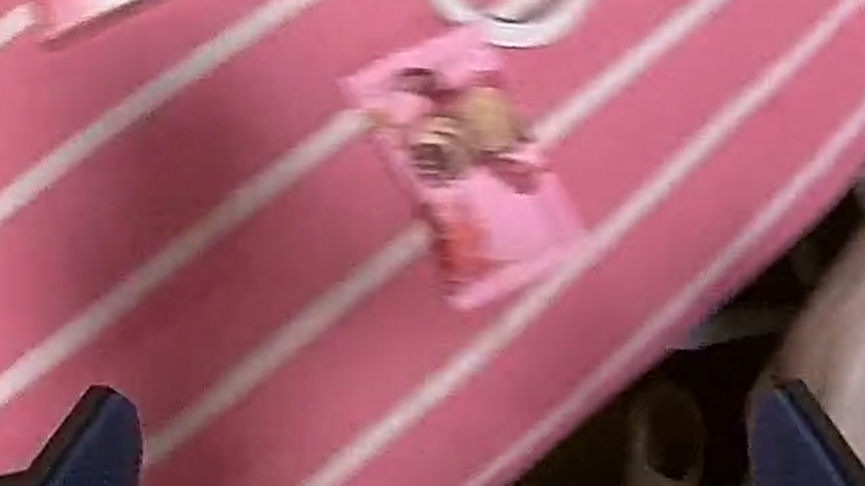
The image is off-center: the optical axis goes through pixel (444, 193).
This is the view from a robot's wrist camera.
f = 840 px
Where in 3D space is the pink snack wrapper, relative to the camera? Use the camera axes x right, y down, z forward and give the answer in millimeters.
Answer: (13, -4, 395)
